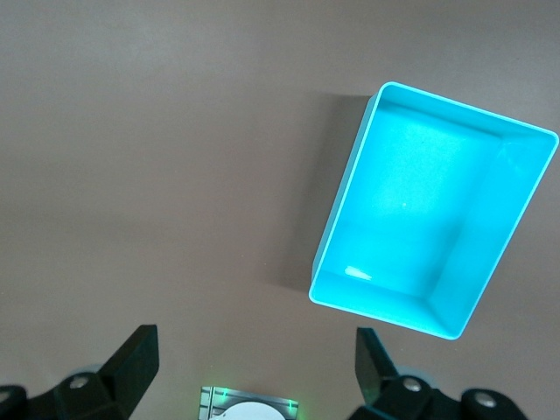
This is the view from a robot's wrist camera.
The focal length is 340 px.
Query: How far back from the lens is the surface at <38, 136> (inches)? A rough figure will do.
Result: 22
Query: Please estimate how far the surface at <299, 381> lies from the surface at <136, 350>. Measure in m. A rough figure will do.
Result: 0.61
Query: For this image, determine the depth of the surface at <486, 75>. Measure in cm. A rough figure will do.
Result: 50
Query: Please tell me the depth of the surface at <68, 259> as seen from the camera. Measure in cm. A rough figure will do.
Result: 61
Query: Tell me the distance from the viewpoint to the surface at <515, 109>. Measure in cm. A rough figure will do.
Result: 51
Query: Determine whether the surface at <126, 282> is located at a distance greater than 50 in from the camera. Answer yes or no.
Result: no
